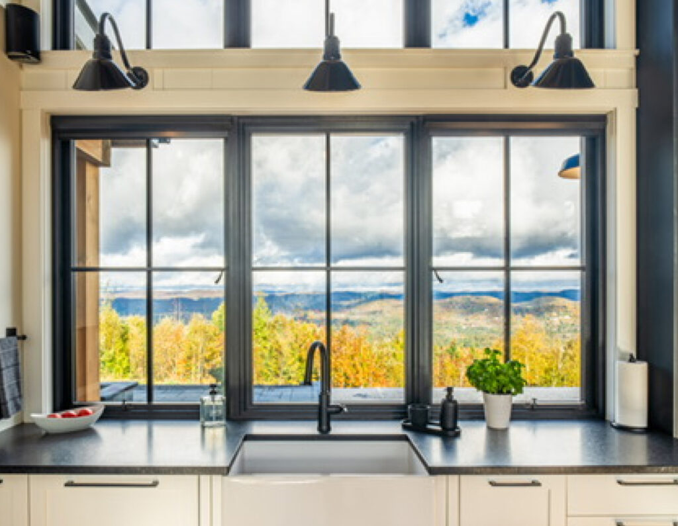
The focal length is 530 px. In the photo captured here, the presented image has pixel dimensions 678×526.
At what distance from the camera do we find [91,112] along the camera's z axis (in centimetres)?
235

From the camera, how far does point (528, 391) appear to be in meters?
2.43

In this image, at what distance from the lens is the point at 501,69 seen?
232 centimetres

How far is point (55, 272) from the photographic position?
2.39 m

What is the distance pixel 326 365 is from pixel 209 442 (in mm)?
550

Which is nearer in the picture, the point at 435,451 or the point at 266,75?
the point at 435,451

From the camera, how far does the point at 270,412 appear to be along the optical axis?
2385 mm

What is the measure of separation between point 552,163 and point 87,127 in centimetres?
212

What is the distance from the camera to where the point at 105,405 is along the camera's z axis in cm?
241

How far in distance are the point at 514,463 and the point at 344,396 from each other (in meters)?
0.86

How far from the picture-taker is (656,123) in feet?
7.18

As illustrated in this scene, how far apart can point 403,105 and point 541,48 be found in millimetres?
601

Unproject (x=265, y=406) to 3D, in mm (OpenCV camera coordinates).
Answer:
(-332, 652, 2389)

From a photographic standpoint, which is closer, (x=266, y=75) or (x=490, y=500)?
(x=490, y=500)

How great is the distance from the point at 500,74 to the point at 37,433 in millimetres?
2475

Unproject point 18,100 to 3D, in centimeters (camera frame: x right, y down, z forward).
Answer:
(-140, -71, 230)

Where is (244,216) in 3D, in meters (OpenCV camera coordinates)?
(-0.43, -0.21, 2.39)

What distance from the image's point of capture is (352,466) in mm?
2145

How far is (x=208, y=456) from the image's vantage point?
6.11 ft

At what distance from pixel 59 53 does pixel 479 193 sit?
1966 millimetres

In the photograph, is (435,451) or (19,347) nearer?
(435,451)
